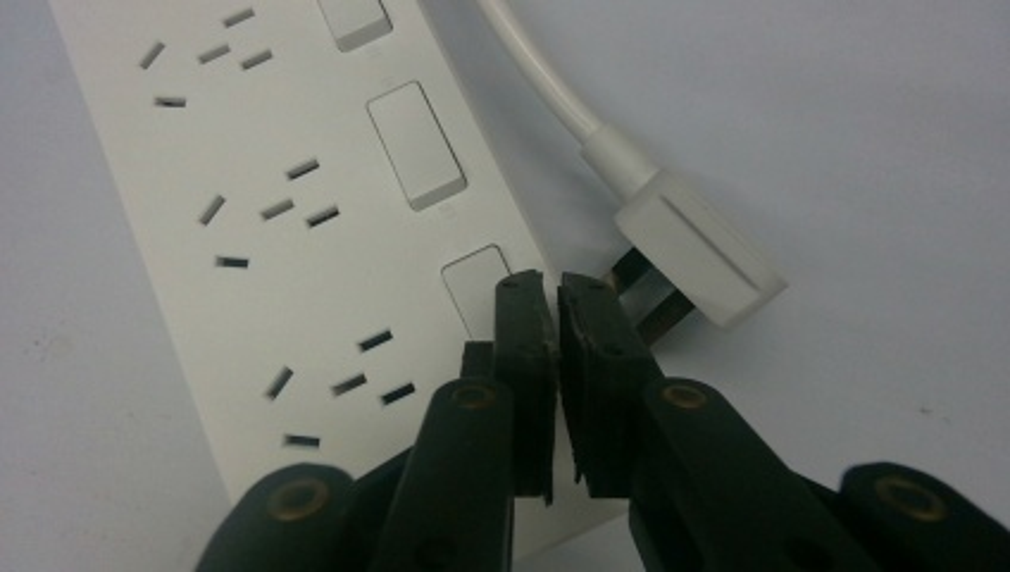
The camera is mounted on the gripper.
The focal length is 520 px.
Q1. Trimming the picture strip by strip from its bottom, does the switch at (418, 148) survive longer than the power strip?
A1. yes

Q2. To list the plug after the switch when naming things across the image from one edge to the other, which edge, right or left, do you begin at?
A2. left

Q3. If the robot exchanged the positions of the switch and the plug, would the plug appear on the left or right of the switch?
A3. left

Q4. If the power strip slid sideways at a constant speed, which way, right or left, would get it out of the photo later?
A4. right

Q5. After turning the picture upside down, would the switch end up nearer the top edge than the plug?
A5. no

